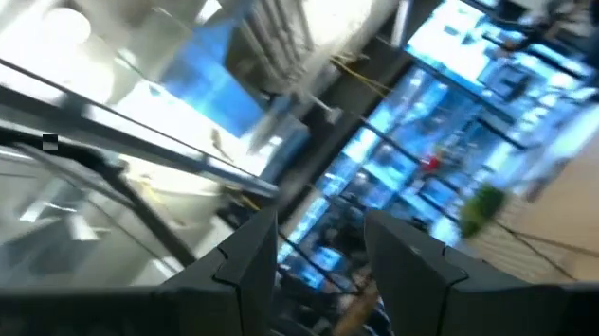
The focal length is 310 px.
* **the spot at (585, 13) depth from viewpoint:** 108.8 in
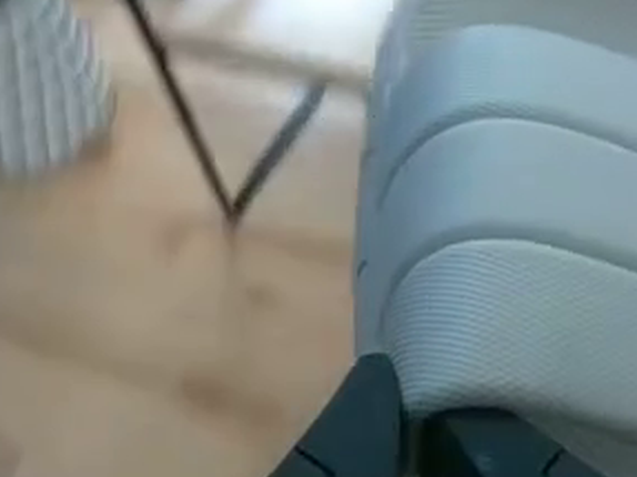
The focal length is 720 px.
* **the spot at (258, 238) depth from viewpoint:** 18.6 in
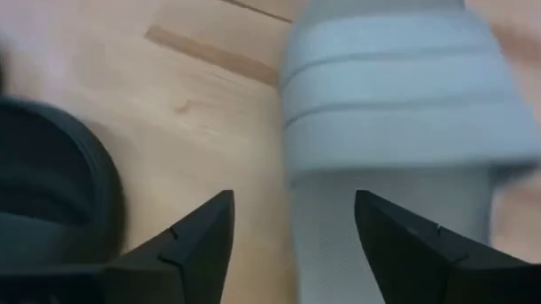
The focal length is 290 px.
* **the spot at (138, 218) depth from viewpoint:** 6.7 in
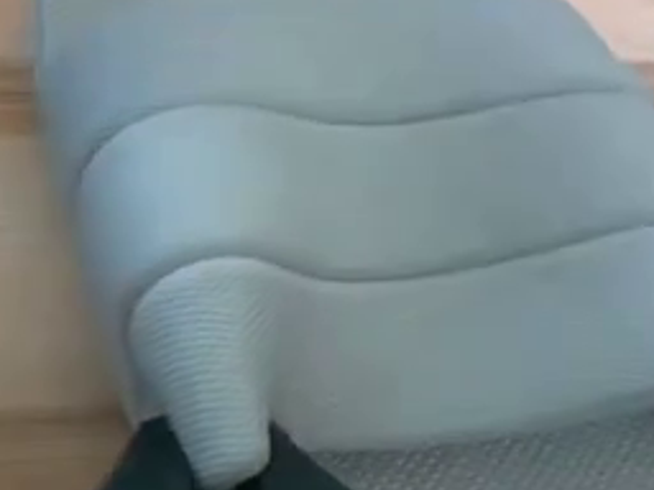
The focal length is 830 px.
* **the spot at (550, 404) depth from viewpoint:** 5.4 in
